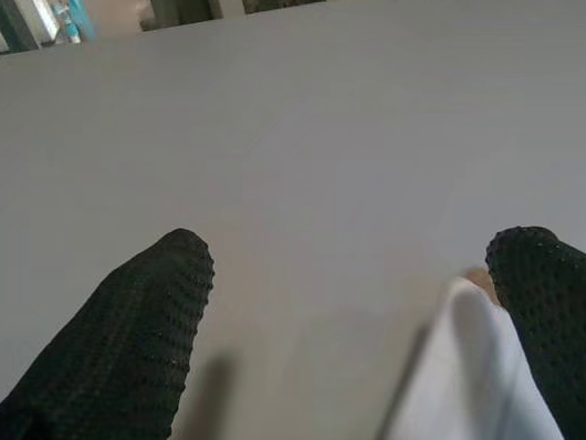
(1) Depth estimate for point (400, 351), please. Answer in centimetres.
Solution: The camera is 14.7 cm from point (400, 351).
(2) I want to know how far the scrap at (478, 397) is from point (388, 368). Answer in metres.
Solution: That's roughly 0.028 m.
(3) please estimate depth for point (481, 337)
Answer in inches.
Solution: 5.6 in.
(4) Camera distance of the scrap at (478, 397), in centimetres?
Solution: Roughly 12.7 cm from the viewpoint.
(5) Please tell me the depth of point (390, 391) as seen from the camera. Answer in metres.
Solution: Close to 0.137 m.
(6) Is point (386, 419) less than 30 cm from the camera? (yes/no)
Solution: yes
